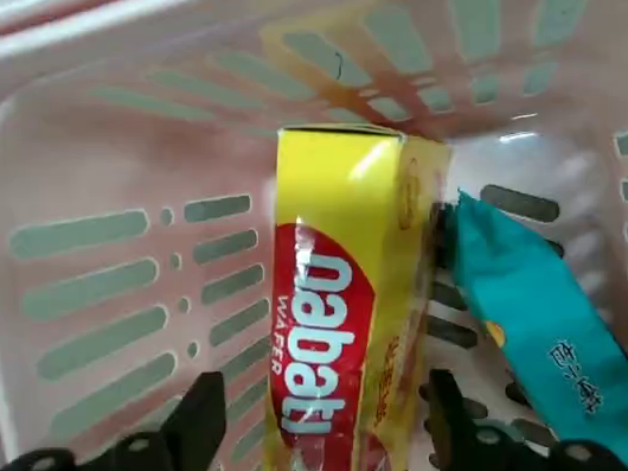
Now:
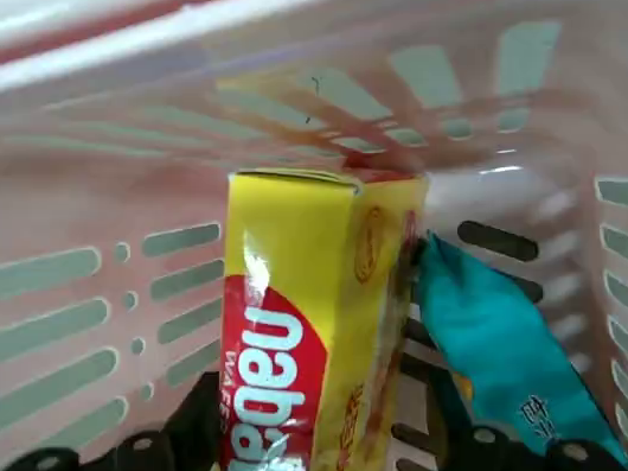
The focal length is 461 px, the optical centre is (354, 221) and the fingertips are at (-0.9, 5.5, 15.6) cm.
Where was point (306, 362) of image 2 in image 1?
[356, 302]
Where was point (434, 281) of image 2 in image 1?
[463, 236]
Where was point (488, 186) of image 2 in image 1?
[509, 152]
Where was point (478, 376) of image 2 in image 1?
[508, 323]
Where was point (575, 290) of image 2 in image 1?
[595, 247]
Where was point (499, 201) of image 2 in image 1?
[520, 165]
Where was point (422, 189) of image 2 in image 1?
[447, 155]
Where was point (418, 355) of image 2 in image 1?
[443, 316]
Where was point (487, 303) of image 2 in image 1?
[516, 254]
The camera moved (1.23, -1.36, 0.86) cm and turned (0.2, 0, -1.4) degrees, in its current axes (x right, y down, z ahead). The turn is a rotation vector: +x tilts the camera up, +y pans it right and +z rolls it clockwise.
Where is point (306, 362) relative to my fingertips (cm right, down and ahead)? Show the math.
Match in image 1: (356, 302)
Lens distortion: small
Corrected for the turn = (356, 302) rotated by (-0.2, 0, 1.4) degrees = (354, 304)
Parallax in y = 304 − 362 = -58 px
Pixels from centre = 304 − 221 = 83 px
Depth = (focal length × move down − pixels from centre × move ahead) / parallax = (461 × (-1.36) − 83 × 0.86) / (-58) = (-626.96 − 71.38) / (-58) = -698.34 / (-58) = 12.0 cm
Right of the camera = (x − centre x) × depth / focal length = (306 − 354) × 12.0 / 461 = -1.2 cm
Down from the camera = (y − centre y) × depth / focal length = (362 − 221) × 12.0 / 461 = 3.7 cm
Offset = (right, down, depth) − fingertips = (-1.2, 3.7, 12.0) − (-0.9, 5.5, 15.6) = (-0.3, -1.8, -3.6) cm
Between the fingers? no
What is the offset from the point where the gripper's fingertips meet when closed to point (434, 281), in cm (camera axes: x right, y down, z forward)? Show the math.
Match in image 1: (463, 236)
Lens distortion: small
Corrected for the turn = (463, 236) rotated by (-0.2, 0, 1.4) degrees = (463, 240)
Parallax in y = 240 − 281 = -41 px
Pixels from centre = 240 − 221 = 19 px
Depth = (focal length × move down − pixels from centre × move ahead) / parallax = (461 × (-1.36) − 19 × 0.86) / (-41) = (-626.96 − 16.34) / (-41) = -643.3 / (-41) = 15.7 cm
Right of the camera = (x − centre x) × depth / focal length = (434 − 354) × 15.7 / 461 = 2.7 cm
Down from the camera = (y − centre y) × depth / focal length = (281 − 221) × 15.7 / 461 = 2.0 cm
Offset = (right, down, depth) − fingertips = (2.7, 2.0, 15.7) − (-0.9, 5.5, 15.6) = (3.6, -3.5, 0.1) cm
Between the fingers? no
